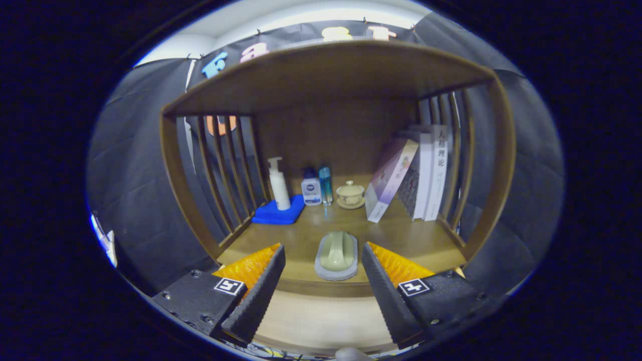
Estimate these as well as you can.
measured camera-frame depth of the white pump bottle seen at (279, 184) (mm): 472
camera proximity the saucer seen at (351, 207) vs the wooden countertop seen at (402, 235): wooden countertop
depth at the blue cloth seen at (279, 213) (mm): 446
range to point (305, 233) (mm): 380
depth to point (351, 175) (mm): 513
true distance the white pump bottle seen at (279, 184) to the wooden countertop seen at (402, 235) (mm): 373
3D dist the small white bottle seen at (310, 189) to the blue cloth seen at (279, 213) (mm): 133
